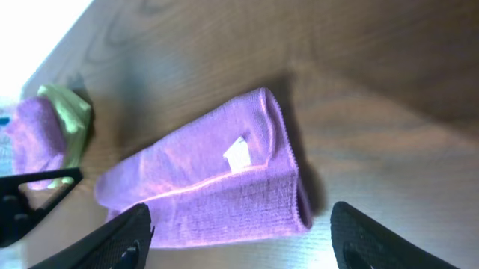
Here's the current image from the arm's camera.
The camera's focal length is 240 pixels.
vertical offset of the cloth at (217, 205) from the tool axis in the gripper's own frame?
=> 83 mm down.
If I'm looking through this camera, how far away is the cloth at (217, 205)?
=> Around 224 mm.
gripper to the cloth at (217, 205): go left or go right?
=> Left.
